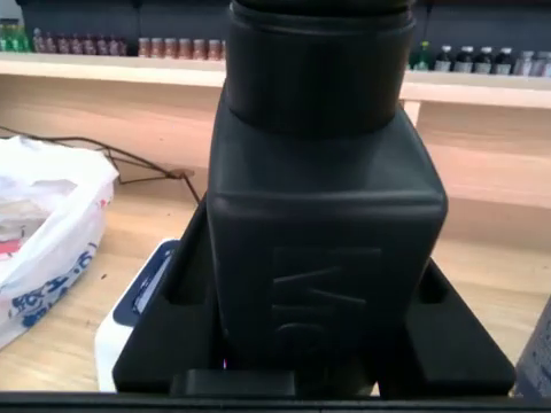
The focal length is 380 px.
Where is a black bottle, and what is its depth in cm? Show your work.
Position in the image: (326, 200)
Opposite edges: (209, 184), (441, 184)
Apparent size = 441 - 209 = 232 px
Actual size ~ 3.6 cm
Depth = focal length * actual size / apparent size = 380 * 3.6 / 232 = 5.9 cm
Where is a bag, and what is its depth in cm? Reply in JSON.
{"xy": [5, 200], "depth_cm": 44.1}
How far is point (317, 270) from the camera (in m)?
0.06
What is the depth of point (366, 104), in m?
0.06
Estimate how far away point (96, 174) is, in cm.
37.6
